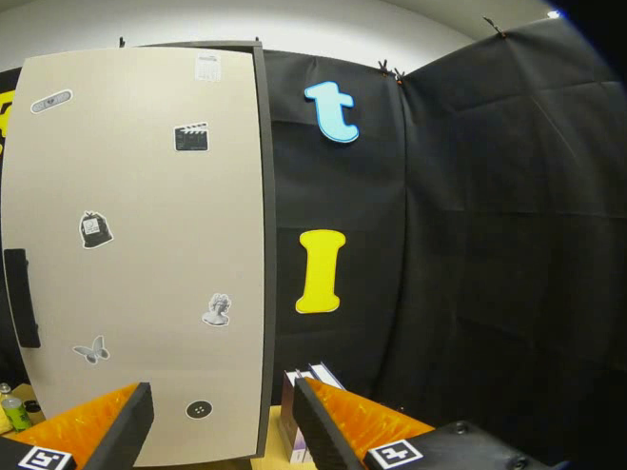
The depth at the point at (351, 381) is 43.1 in.
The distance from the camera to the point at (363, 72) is 42.0 in.
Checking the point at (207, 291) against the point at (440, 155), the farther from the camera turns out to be the point at (440, 155).
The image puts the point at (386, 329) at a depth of 43.9 in.
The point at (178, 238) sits 14.5 in from the camera.
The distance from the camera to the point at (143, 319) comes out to 13.4 in.
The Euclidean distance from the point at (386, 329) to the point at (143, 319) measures 38.0 in.
